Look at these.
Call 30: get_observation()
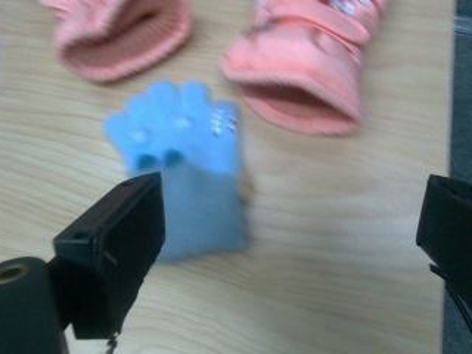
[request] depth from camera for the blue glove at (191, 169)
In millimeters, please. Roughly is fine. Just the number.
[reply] 196
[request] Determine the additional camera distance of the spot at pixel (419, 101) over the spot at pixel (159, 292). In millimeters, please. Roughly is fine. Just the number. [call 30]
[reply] 31
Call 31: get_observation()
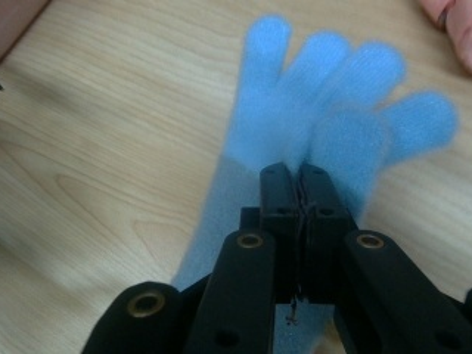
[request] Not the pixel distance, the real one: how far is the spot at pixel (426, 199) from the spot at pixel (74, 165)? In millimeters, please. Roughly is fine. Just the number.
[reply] 196
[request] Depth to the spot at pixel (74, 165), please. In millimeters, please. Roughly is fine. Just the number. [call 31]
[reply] 196
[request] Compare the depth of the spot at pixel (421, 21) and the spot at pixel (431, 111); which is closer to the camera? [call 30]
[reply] spot at pixel (431, 111)
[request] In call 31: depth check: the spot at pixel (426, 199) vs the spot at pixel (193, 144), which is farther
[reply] spot at pixel (193, 144)
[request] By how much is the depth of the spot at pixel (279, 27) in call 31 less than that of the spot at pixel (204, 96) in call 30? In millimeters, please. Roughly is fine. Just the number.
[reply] 31
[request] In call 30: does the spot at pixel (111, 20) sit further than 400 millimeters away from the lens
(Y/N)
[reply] N.
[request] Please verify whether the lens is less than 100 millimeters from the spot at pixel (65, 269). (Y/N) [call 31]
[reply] N.
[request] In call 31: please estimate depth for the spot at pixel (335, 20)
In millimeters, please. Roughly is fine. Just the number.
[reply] 195
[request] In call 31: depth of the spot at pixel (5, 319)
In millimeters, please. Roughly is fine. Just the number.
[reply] 176
